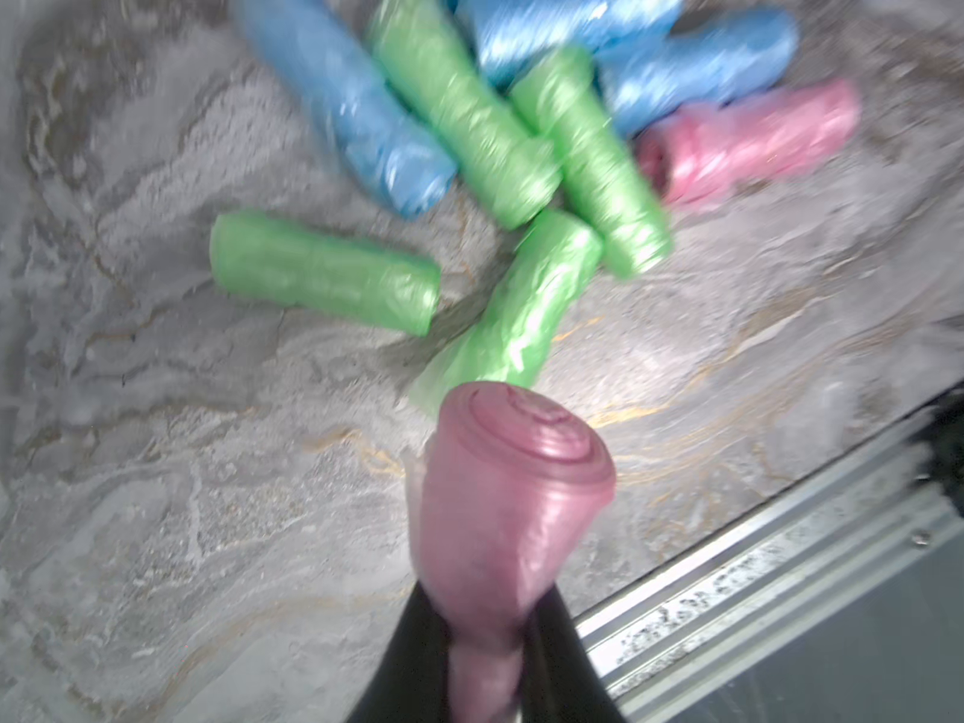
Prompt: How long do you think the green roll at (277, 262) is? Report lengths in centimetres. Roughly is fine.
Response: Roughly 10 cm at its longest.

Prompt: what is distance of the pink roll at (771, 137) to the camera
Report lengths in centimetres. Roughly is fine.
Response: About 20 cm from the camera.

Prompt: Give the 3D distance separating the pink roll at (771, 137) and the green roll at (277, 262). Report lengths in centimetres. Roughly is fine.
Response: Around 25 cm.

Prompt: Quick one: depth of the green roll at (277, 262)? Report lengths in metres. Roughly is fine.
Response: Close to 0.18 m.

